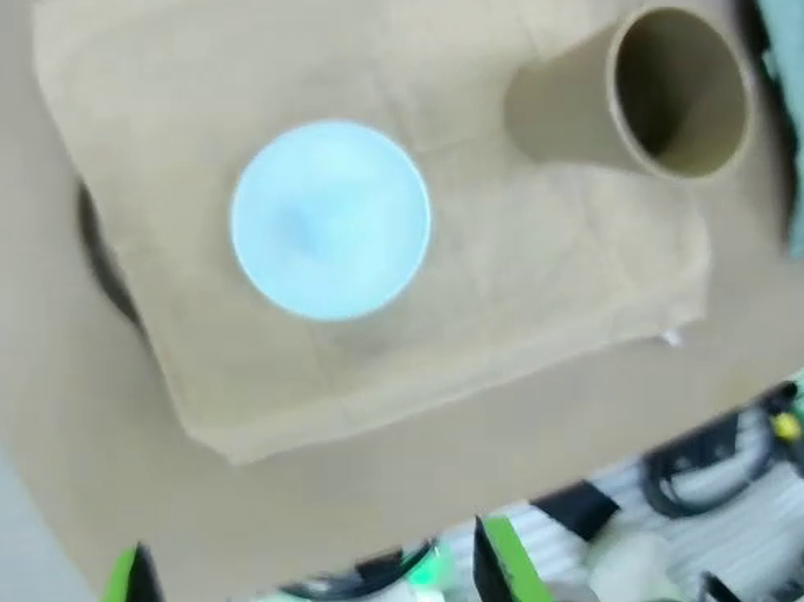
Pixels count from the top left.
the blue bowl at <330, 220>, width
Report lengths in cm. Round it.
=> About 12 centimetres, judging by the image.
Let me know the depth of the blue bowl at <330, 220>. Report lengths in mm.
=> That's 349 millimetres.
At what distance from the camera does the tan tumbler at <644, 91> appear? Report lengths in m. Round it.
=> The camera is 0.30 metres from the tan tumbler at <644, 91>.
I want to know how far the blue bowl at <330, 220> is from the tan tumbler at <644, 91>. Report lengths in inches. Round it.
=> 8 inches
